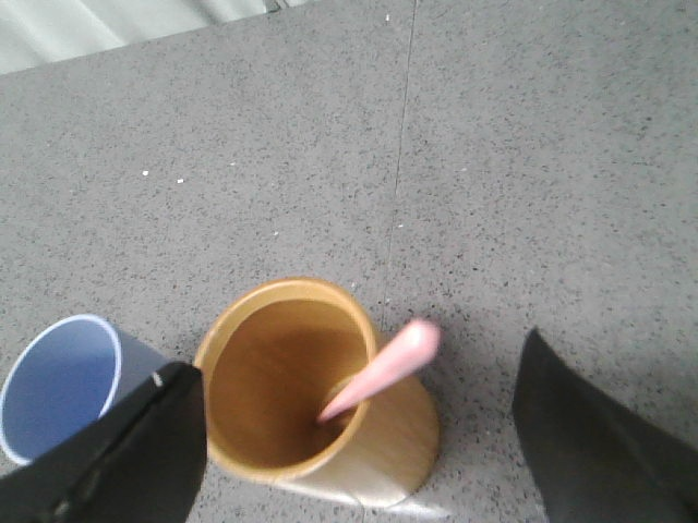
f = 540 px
(1) How far does the spot at pixel [385, 62] lie from the point of view of this shot in centimetres?
Solution: The camera is 47.6 cm from the spot at pixel [385, 62].
(2) In this image, which is closer: the spot at pixel [158, 396] or the spot at pixel [570, 264]?
Solution: The spot at pixel [158, 396].
(3) Estimate the distance between the camera and the spot at pixel [289, 145]. Give it in centimetres.
Solution: Roughly 46.7 cm from the viewpoint.
(4) Can you see whether the spot at pixel [91, 26] or the spot at pixel [589, 378] is farther from the camera?
Solution: Farther: the spot at pixel [91, 26]
(5) How far is the spot at pixel [87, 80] from me, looking through this camera in centimetres?
Solution: Approximately 63.5 cm.
